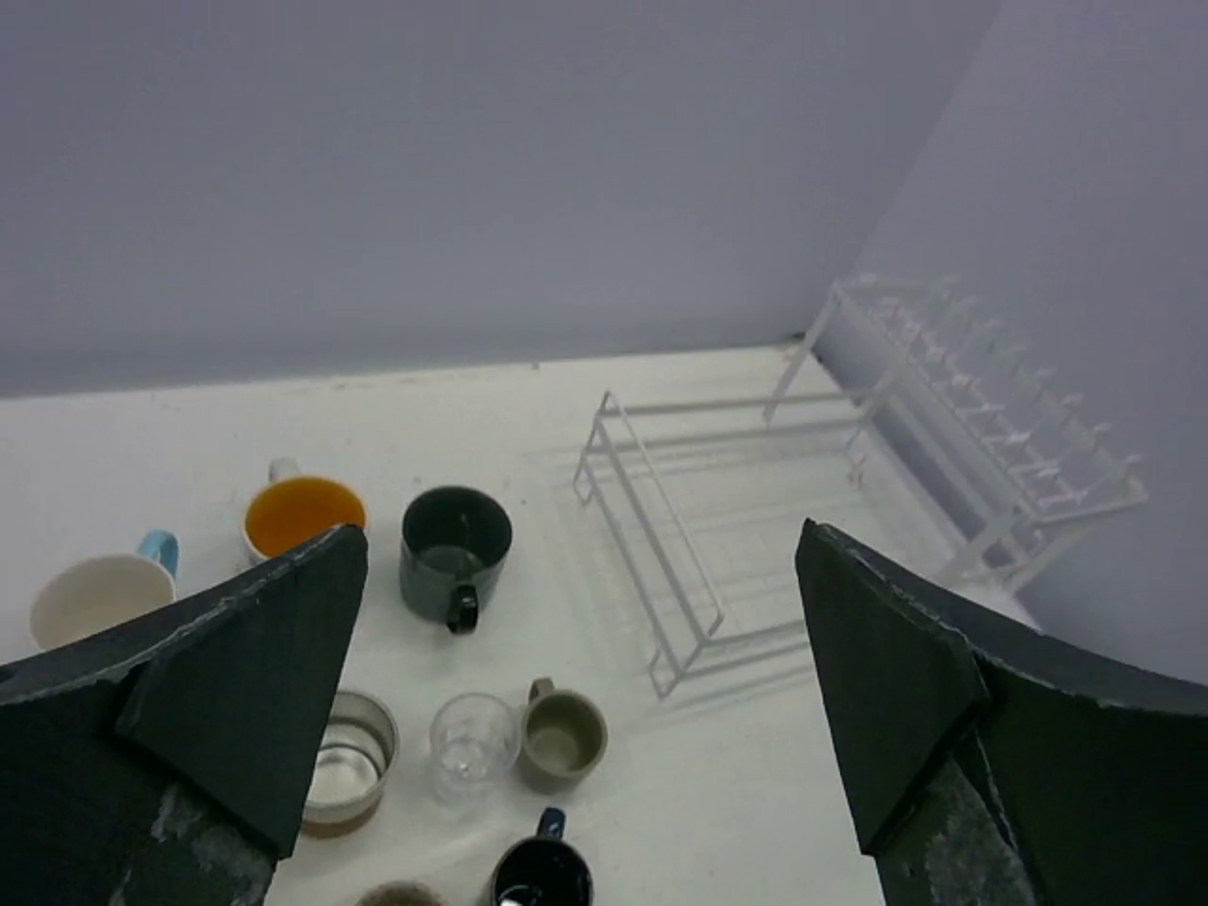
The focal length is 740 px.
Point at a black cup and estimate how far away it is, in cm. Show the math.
Location: (455, 529)
Endpoints: (423, 616), (474, 490)
Apparent size = √((474 − 423)² + (616 − 490)²) = 136 px
Actual size ≈ 11.3 cm
Depth = focal length × actual size ÷ apparent size = 740 × 11.3 ÷ 136 = 61.5 cm
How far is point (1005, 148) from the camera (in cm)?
86.7
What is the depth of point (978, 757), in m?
0.084
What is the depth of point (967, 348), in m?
0.932
